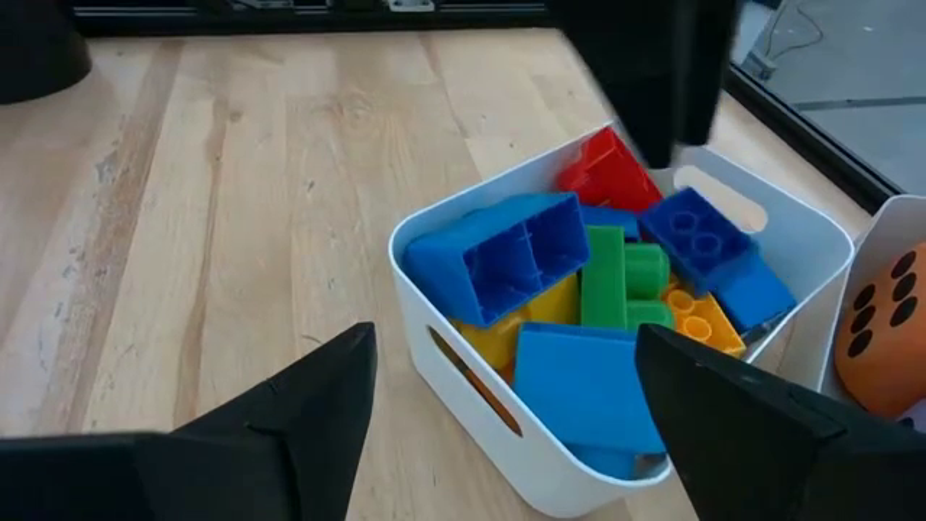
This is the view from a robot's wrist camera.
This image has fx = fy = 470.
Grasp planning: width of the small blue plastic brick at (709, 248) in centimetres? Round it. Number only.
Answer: 5
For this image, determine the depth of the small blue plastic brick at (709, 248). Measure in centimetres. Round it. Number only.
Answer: 23
